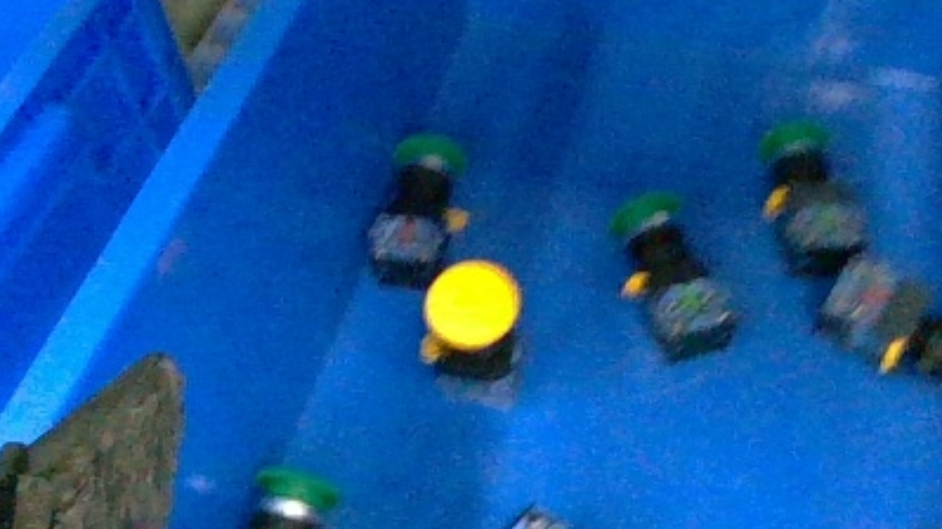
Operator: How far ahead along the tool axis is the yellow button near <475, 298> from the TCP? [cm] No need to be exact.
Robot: ~24 cm.
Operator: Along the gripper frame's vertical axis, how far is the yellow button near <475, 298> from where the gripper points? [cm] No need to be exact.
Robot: 18 cm down.
